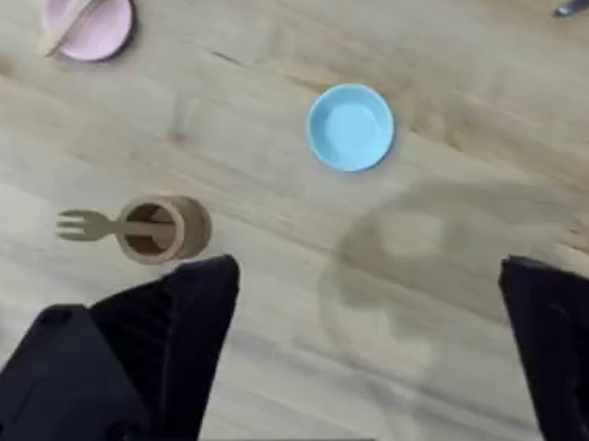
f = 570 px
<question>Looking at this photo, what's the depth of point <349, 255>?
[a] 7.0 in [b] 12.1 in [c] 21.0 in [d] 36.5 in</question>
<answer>[c]</answer>
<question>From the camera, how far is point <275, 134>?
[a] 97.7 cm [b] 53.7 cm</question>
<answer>[b]</answer>
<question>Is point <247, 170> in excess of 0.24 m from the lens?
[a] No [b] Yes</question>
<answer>[b]</answer>
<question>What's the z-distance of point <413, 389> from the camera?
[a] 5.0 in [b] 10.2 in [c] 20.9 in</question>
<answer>[c]</answer>
